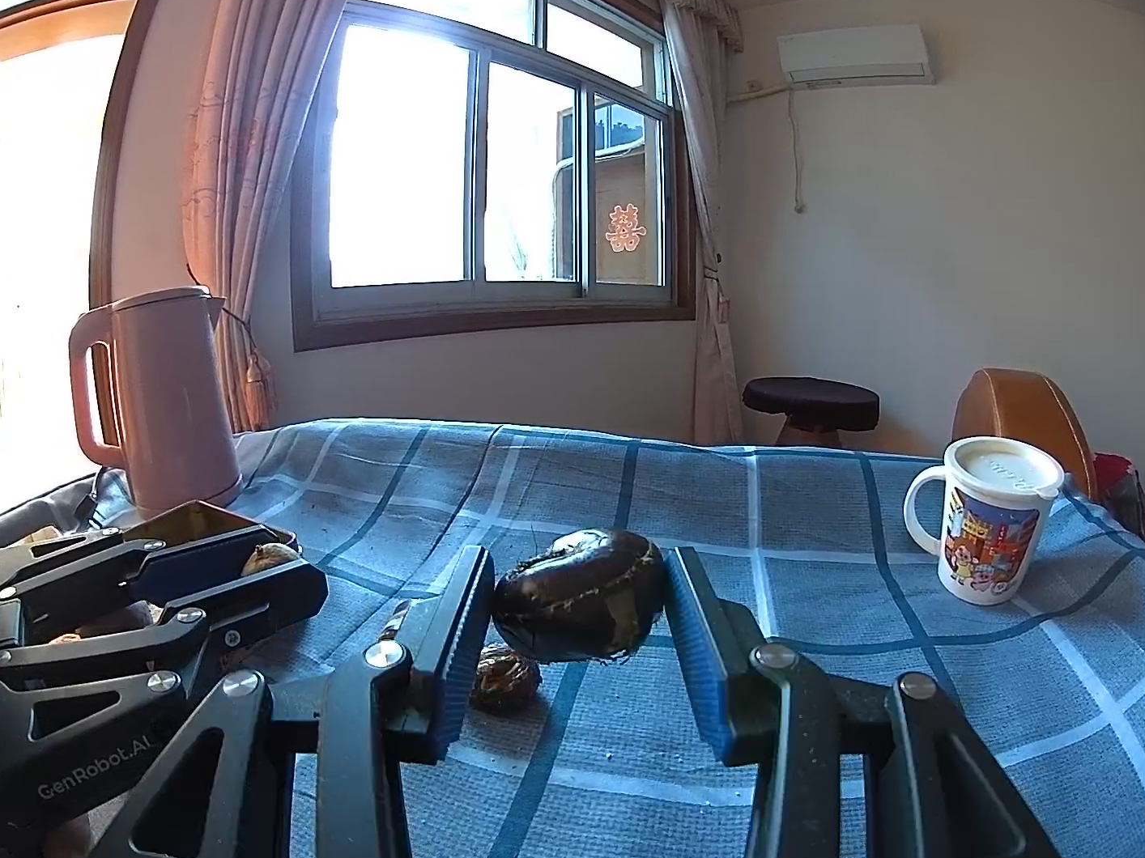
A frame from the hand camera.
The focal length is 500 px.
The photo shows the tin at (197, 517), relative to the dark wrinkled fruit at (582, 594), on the left.
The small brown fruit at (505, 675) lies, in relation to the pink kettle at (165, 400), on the right side of it in the image.
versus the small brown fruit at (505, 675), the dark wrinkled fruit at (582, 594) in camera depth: closer
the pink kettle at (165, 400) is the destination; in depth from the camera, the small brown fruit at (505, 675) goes farther
